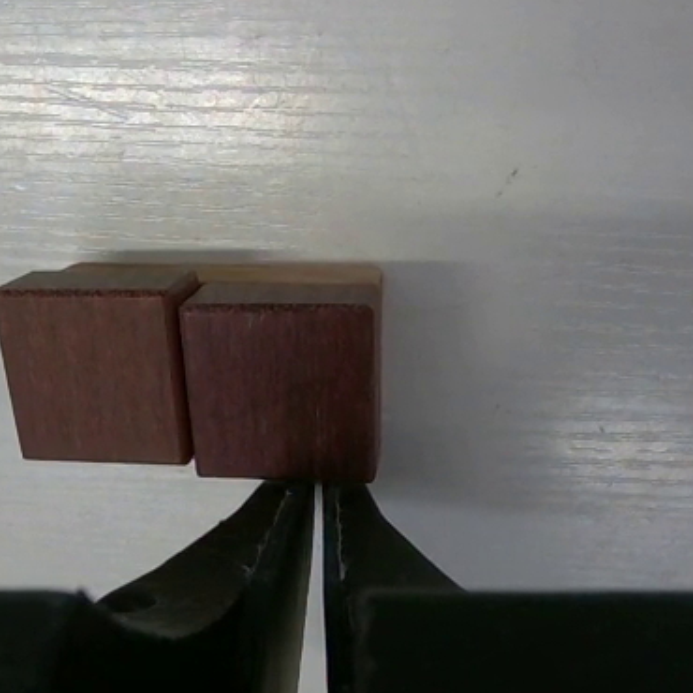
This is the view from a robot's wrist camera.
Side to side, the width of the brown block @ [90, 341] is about 2.9 centimetres.
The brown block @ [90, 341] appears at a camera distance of 11.6 centimetres.
